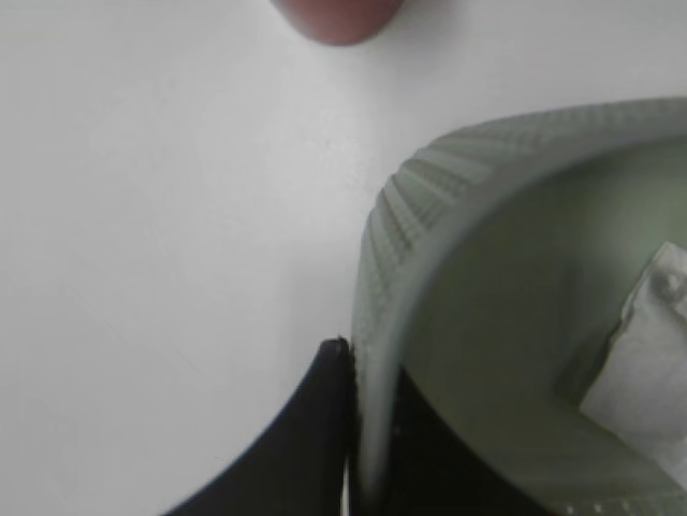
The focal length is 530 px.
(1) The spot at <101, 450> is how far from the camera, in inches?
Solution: 9.6 in.
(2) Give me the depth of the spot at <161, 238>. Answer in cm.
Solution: 22.3 cm.
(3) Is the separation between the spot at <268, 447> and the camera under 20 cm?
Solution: Yes.
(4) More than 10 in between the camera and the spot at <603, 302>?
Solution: No.
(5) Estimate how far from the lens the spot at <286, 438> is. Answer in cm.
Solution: 7.9 cm.
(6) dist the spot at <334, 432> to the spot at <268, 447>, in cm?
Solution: 1.2 cm.
